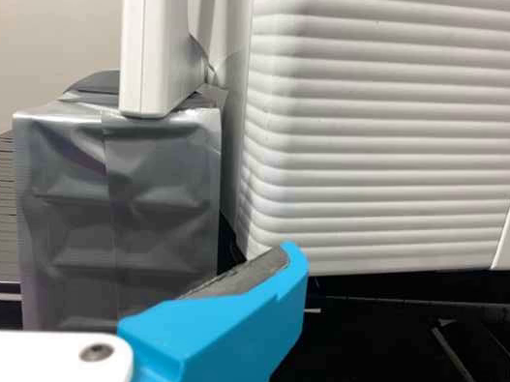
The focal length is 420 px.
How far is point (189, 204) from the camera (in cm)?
20.5
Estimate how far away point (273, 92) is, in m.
0.176
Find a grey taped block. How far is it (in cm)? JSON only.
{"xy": [118, 219], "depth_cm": 20.9}
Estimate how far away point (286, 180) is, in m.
0.189
